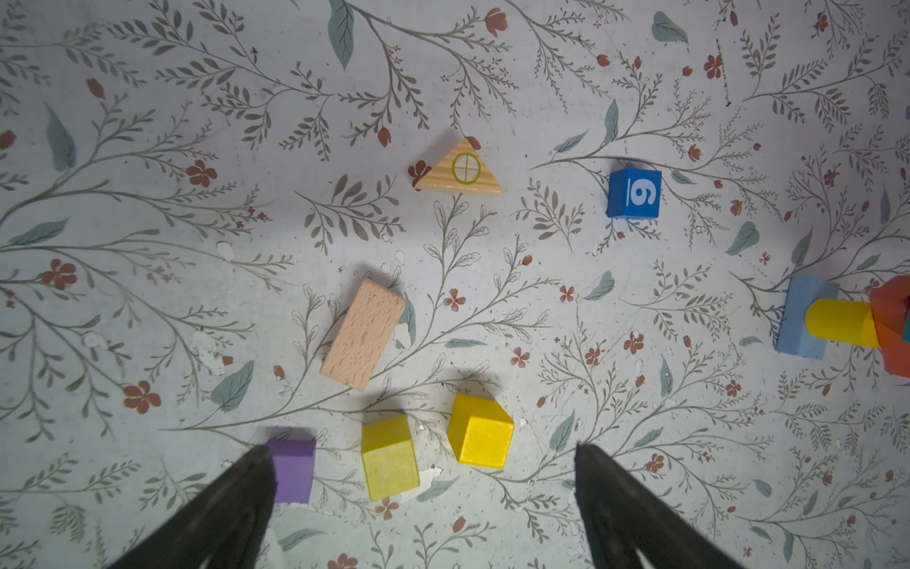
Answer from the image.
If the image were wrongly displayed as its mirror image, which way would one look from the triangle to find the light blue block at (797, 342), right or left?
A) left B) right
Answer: A
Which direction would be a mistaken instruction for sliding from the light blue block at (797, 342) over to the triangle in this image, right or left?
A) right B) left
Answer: A
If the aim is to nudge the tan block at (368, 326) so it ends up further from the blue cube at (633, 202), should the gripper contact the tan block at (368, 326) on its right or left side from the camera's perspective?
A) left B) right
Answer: B
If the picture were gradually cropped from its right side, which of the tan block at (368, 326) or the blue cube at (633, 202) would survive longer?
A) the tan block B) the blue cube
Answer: A
